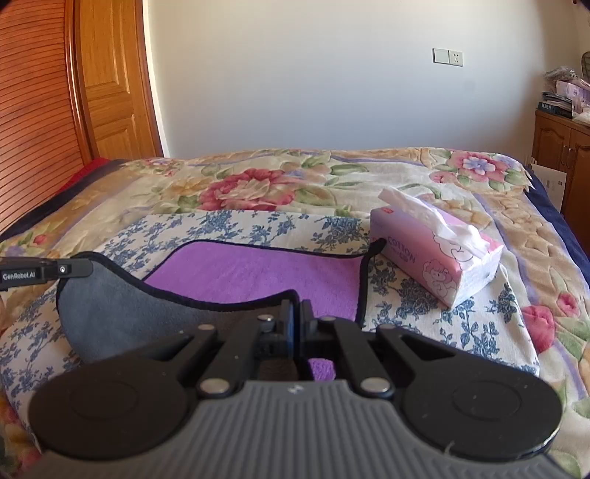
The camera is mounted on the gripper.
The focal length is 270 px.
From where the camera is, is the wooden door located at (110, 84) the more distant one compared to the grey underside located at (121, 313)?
Yes

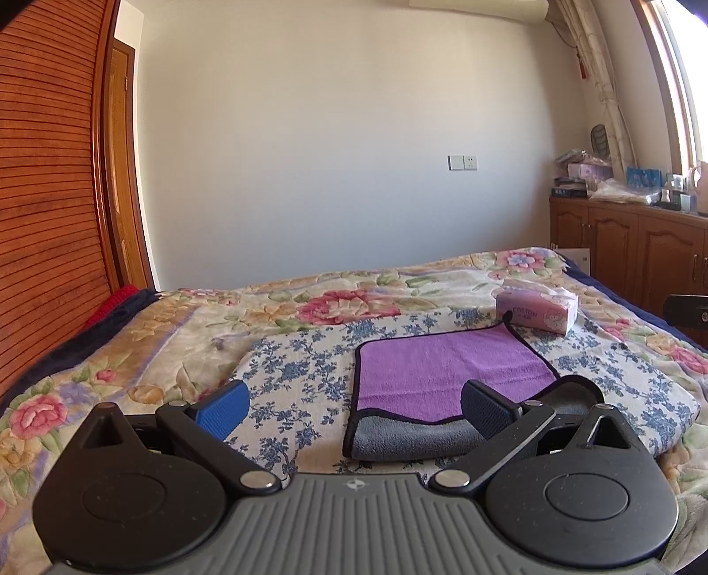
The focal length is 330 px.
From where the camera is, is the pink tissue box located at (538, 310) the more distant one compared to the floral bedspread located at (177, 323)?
No

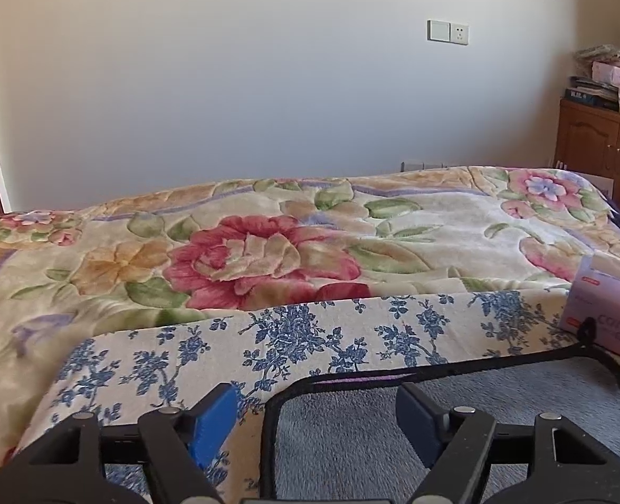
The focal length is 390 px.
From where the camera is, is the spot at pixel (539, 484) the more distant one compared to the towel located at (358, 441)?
No

